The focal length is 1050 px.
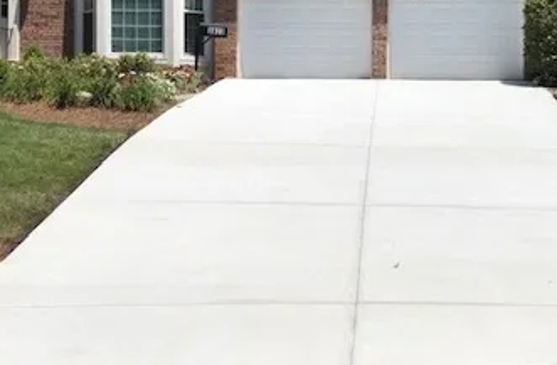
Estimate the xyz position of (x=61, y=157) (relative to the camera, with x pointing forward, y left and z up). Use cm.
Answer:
(1186, 239, 28)

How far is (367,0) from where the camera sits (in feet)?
70.4

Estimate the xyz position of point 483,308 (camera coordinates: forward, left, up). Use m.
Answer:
(7.06, -1.39, -0.85)

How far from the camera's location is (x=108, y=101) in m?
15.8

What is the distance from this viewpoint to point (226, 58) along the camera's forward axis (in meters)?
21.7

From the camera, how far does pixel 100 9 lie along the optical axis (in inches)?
841

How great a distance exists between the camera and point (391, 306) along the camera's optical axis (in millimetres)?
7134

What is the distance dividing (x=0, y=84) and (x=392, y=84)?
23.5ft

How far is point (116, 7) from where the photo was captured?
70.3ft

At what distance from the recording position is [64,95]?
15797 mm

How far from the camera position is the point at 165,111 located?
15.6 meters

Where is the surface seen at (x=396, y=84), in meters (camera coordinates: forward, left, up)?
(19.96, -2.25, 1.86)

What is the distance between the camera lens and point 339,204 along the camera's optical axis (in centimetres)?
994
